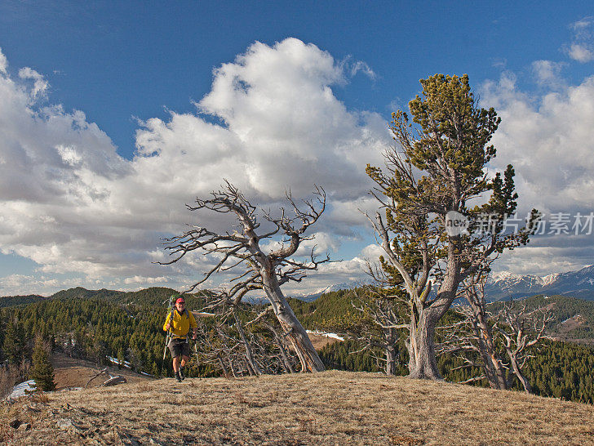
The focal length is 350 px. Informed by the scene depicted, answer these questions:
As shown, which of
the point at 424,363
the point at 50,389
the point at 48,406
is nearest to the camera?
the point at 48,406

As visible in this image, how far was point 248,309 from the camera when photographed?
16.7 metres

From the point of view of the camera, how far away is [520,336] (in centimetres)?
1963

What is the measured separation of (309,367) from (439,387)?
19.4ft

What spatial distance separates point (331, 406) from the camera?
7680 millimetres

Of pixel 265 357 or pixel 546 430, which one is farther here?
pixel 265 357

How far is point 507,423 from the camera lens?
7.10 m

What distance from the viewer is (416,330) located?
14806 millimetres

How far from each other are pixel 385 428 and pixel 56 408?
224 inches

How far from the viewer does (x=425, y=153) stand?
48.7 ft

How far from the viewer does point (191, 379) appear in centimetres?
1112

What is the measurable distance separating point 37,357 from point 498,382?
210 feet

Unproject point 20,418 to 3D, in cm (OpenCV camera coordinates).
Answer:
(-421, 298, 542)

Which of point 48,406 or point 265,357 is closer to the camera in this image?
point 48,406

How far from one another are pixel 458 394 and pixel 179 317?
805 centimetres

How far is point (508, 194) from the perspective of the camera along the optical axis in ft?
47.1

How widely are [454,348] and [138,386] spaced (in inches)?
611

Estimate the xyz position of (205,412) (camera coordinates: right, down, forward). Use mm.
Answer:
(-1694, 3493, 6554)

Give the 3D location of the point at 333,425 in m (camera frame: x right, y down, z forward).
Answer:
(0.65, 3.61, 6.32)

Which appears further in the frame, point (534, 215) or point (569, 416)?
point (534, 215)

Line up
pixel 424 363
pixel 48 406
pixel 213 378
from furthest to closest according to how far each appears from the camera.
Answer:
pixel 424 363 → pixel 213 378 → pixel 48 406

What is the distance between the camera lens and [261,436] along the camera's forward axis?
5.53m

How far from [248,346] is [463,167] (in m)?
12.8
